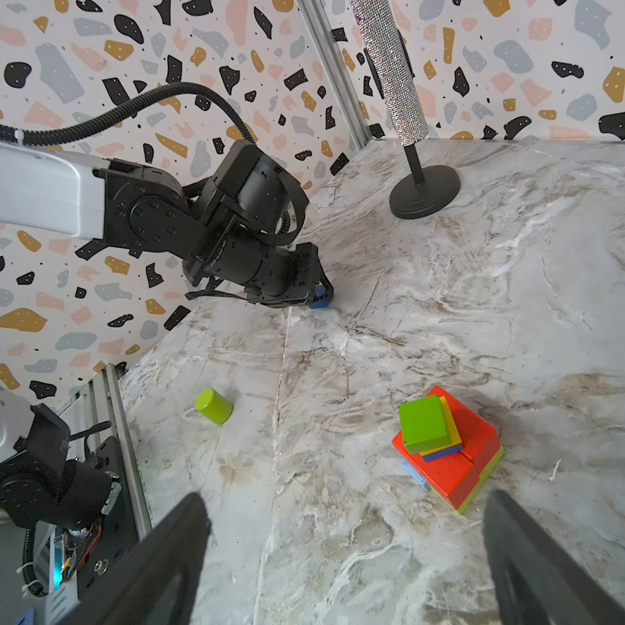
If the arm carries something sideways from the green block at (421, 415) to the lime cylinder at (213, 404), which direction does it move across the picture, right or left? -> left
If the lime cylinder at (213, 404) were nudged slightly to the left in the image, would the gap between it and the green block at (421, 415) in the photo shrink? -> no
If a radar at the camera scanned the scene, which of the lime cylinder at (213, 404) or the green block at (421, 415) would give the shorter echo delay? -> the green block
